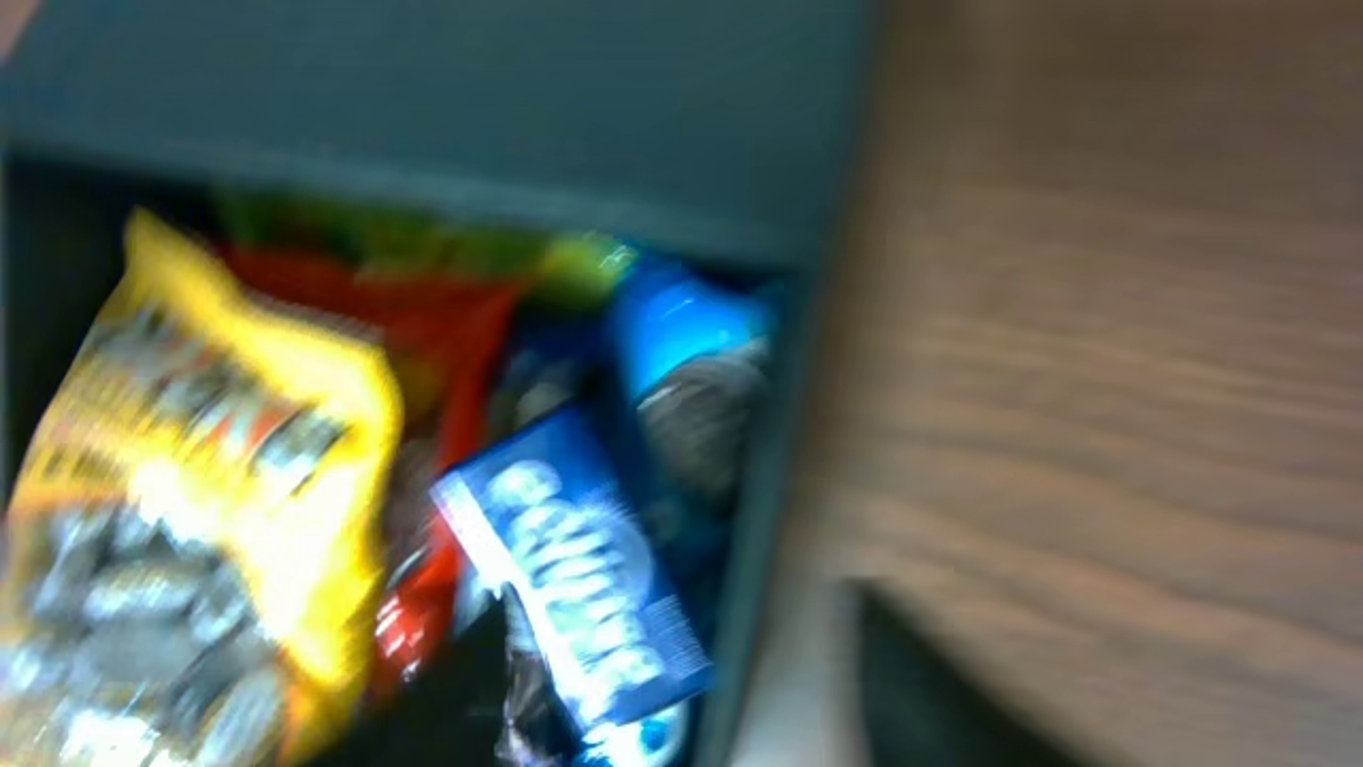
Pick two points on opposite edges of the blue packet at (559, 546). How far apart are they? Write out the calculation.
Actual size ≈ 7.3 cm
Edges: (499, 443), (657, 711)
Apparent size = √((657 − 499)² + (711 − 443)²) = 311 px
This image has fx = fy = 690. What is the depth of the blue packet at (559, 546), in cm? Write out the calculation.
Depth = focal length × actual size / apparent size = 690 × 7.3 / 311 = 16.2 cm
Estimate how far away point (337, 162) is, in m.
0.147
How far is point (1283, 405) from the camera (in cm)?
18.8
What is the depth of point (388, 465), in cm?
15.5
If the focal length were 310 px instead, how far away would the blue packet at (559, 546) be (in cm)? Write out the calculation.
Depth = focal length × actual size / apparent size = 310 × 7.3 / 311 = 7.3 cm
